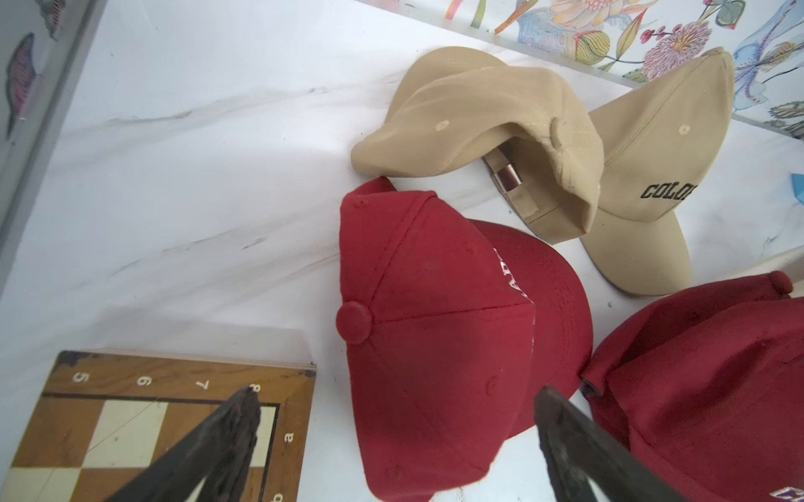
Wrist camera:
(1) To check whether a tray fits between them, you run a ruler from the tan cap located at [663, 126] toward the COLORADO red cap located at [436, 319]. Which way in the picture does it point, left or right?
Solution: left
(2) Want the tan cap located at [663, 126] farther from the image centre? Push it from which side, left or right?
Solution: left
